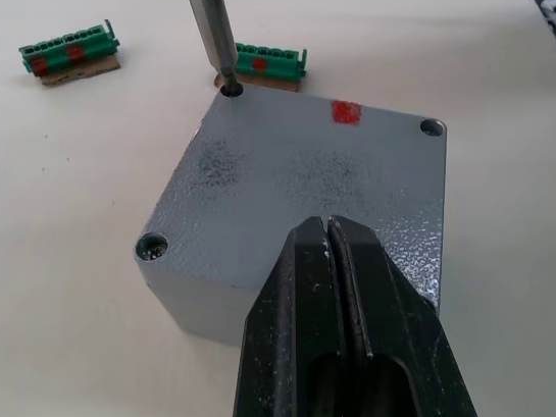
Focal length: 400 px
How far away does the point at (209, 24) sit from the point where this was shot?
Its depth is about 10.9 cm.
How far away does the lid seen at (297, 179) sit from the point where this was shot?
Its depth is about 10.7 cm.
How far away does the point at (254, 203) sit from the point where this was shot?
Its depth is about 10.2 cm.
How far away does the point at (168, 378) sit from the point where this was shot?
Its depth is about 12.2 cm.
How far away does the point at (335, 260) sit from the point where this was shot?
Its depth is about 8.6 cm.
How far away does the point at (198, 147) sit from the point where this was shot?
Its depth is about 11.3 cm.
